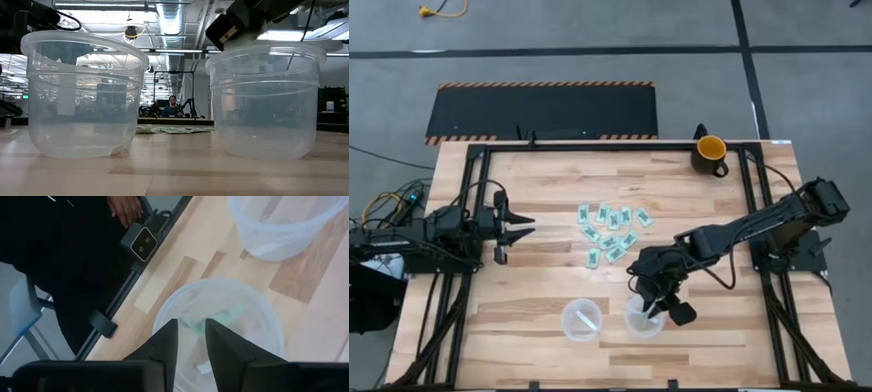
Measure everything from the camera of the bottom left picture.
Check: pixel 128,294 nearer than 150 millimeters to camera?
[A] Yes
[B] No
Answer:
[B]
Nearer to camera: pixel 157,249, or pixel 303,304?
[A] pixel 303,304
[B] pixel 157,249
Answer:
[A]
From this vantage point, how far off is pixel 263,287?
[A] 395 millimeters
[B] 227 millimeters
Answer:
[B]
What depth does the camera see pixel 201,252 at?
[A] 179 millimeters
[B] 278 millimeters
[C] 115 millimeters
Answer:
[B]
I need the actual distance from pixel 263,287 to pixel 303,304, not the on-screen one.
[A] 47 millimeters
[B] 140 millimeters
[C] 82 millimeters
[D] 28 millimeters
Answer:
[A]
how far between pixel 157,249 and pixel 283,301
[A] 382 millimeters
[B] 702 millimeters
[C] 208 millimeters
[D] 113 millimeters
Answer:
[C]
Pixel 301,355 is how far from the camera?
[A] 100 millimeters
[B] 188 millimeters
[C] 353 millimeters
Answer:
[B]
